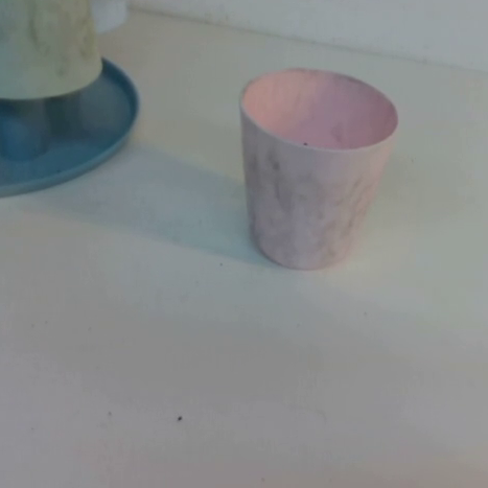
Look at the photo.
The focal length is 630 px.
the cup near [317, 169] longest dimension (centimeters): 10
the cup near [317, 169] est. width (centimeters): 7
estimated depth of the cup near [317, 169] (centimeters): 28
